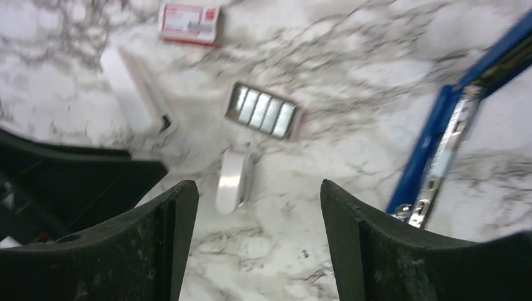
You're trying to reach the silver channel at (466, 106). Move left or right?
a) left b) right
b) right
What left-right shift would put the TCP in line with the red-and-white box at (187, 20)?
a) 0.079 meters to the right b) 0.079 meters to the left
b) 0.079 meters to the left
Check whether the end effector's approach axis comes within 0.044 meters of the white oblong casing at (237, 162).
a) Yes b) No
b) No
Tell me how much farther the gripper must advance to line up with the white oblong casing at (237, 162).
a) 0.169 meters b) 0.023 meters c) 0.044 meters d) 0.087 meters
d) 0.087 meters
how far in front of the tool tip is the red-and-white box, along the approach
a) 0.069 meters b) 0.120 meters c) 0.209 meters
c) 0.209 meters
What is the forward (approach-axis) distance from the jaw tips to the silver channel at (466, 106)?
a) 0.095 meters b) 0.184 meters
a) 0.095 meters
Is the stapler located on the left relative to the gripper in this image?
a) Yes b) No
b) No
